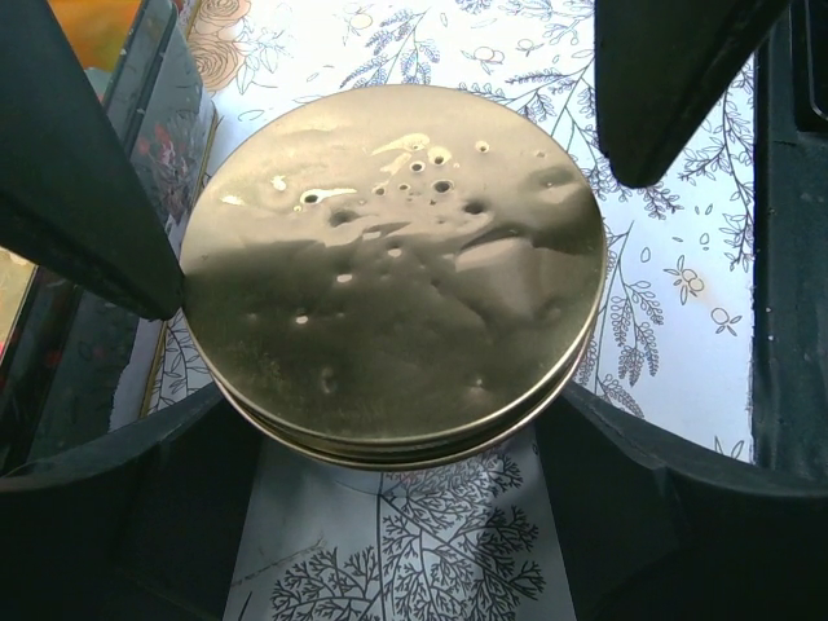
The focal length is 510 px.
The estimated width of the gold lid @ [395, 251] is 0.08 m.
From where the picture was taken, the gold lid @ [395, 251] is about 0.09 m away.
